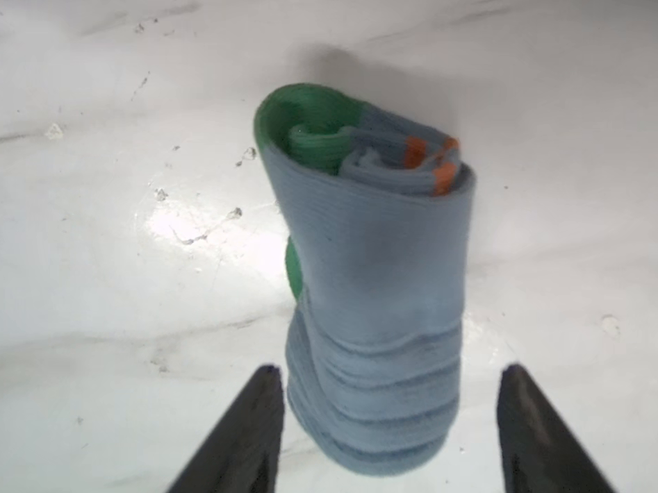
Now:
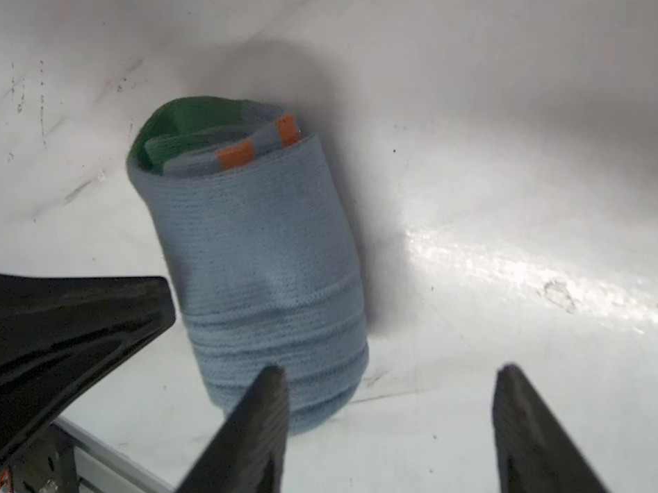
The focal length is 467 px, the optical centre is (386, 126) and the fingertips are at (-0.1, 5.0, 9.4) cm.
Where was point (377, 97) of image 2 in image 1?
[501, 136]
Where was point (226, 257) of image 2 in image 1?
[401, 284]
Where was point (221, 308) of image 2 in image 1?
[390, 337]
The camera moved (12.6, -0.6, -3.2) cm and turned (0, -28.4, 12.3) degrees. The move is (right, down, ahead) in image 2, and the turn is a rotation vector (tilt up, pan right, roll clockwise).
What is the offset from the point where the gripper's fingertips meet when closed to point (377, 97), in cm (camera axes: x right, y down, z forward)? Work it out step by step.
Same point in image 1: (501, 136)
Lens distortion: small
With the camera's turn undone = (501, 136) rotated by (0, 28.4, -12.3) degrees = (807, 76)
Shift in x = 807 - 377 = 430 px
Pixels from centre = 807 - 386 = 421 px
Depth = (focal length · move right - pixels from centre · move ahead) / shift = (467 · 12.6 - 421 · (-3.2)) / 430 = (5884.2 - (-1347.2)) / 430 = 7231.4 / 430 = 16.8 cm
Right of the camera = (x - centre x) · depth / focal length = (377 - 386) · 16.8 / 467 = -0.3 cm
Down from the camera = (y - centre y) · depth / focal length = (97 - 126) · 16.8 / 467 = -1.0 cm
Offset = (right, down, depth) - fingertips = (-0.3, -1.0, 16.8) - (-0.1, 5.0, 9.4) = (-0.2, -6.0, 7.4) cm
If I closed now, would that point be between the fingertips? no
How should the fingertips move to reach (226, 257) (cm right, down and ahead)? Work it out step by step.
Same point in image 1: (401, 284)
Lens distortion: small
With the camera's turn undone = (401, 284) rotated by (0, 28.4, -12.3) degrees = (699, 276)
Shift in x = 699 - 226 = 473 px
Pixels from centre = 699 - 386 = 313 px
Depth = (focal length · move right - pixels from centre · move ahead) / shift = (467 · 12.6 - 313 · (-3.2)) / 473 = (5884.2 - (-1001.6)) / 473 = 6885.8 / 473 = 14.6 cm
Right of the camera ≈ -5.0 cm
Down from the camera ≈ 3.8 cm
Offset = (right, down, depth) - fingertips = (-5.0, 3.8, 14.6) - (-0.1, 5.0, 9.4) = (-4.9, -1.2, 5.2) cm
If I closed now, would that point be between the fingertips? no
